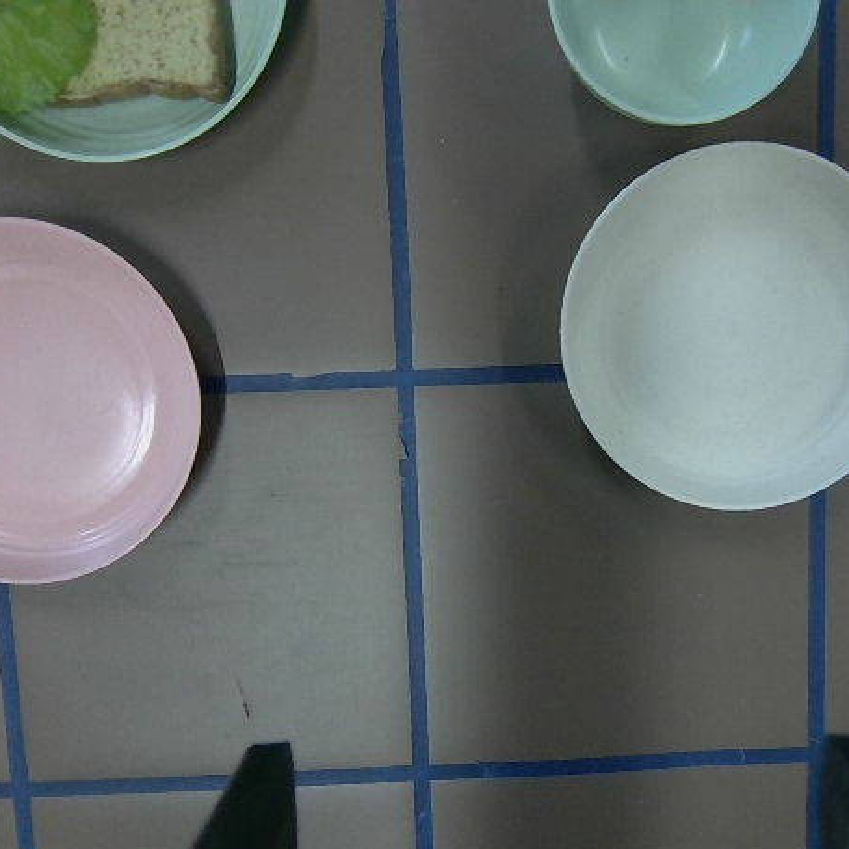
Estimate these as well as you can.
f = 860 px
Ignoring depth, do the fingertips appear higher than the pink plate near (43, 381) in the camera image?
No
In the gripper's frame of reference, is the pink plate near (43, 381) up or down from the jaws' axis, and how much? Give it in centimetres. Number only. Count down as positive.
-6.1
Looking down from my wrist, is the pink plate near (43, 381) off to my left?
Yes
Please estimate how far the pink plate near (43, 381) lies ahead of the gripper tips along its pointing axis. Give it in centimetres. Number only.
33.7
